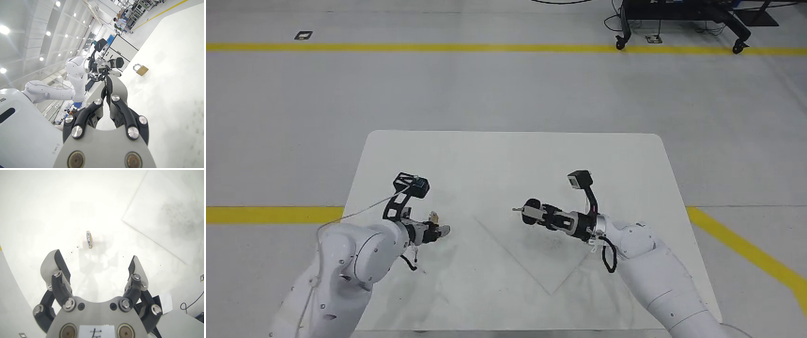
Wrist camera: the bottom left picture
Identify the one closer to the camera: the white table seen at 39,201 or the padlock seen at 89,239.
=> padlock
I'd like to know which is nearer the camera: pixel 62,298 or pixel 67,205.
=> pixel 62,298
Estimate the camera's range to pixel 170,323. Give it in cm.
=> 31.2
Range to pixel 121,187 (cm)?
=> 20.8
